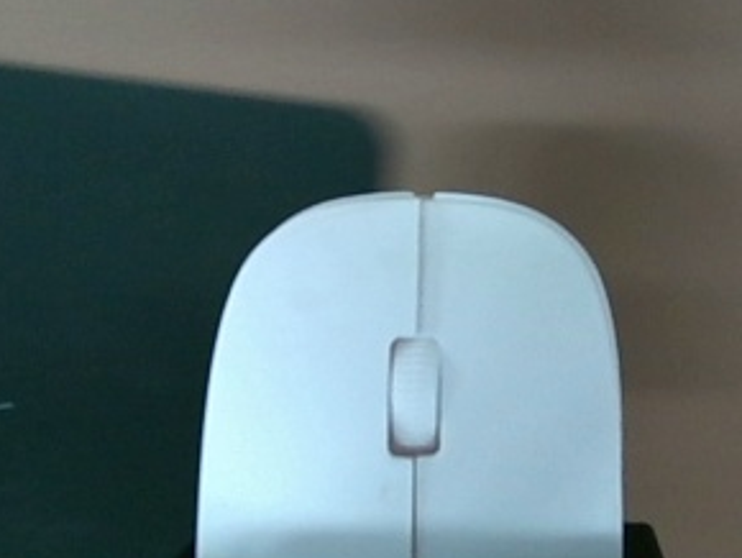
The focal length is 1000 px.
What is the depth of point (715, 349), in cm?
26.4
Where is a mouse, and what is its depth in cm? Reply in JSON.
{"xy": [410, 472], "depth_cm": 13.4}
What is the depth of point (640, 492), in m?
0.282
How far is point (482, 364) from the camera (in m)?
0.137
